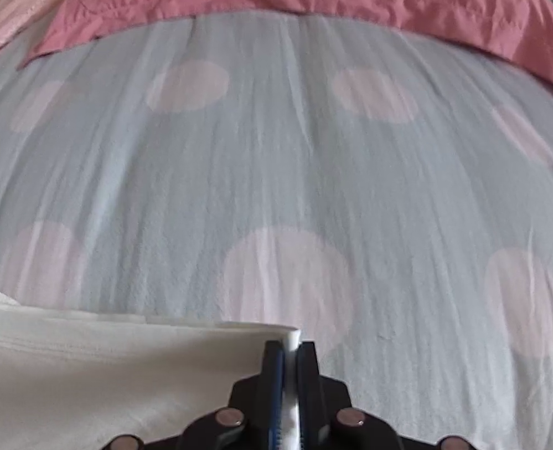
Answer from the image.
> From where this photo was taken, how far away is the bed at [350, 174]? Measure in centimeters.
Roughly 20.9 centimeters.
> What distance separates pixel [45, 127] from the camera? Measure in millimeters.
Approximately 239 millimeters.
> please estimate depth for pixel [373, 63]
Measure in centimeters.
That's 28.2 centimeters.
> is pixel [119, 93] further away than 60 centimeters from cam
No
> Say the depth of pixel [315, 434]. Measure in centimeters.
It's 6.9 centimeters away.
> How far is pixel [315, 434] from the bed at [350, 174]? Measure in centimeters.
That's roughly 16.5 centimeters.
